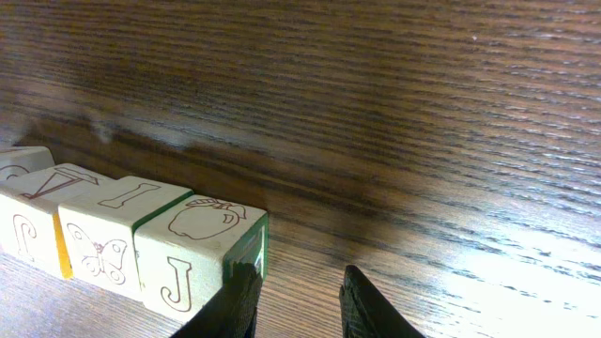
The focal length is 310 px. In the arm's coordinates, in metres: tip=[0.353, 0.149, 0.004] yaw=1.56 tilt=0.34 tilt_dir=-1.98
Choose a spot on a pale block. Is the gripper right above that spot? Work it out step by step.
Pale block: pixel (208, 235)
Going straight down, the gripper lands at: (309, 256)
Gap right in the image ≈ -0.024 m
Gap up in the image ≈ 0.017 m
Image right, in the arm's axes = (cos(yaw), sin(yaw)) = (cos(1.56), sin(1.56)) = (0.011, 1.000)
Image up, in the arm's axes = (-sin(yaw), cos(yaw)) = (-1.000, 0.011)
Move = gap right × image right + gap up × image up = -0.024 × (0.011, 1.000) + 0.017 × (-1.000, 0.011) = (-0.017, -0.024) m
Goal = tip + move = (0.353, 0.149) + (-0.017, -0.024) = (0.336, 0.125) m
Length of the move = √((-0.017)² + (-0.024)²) = 0.029 m
Lined up (within 0.02 m)? 0.029 ≥ 0.02, so no
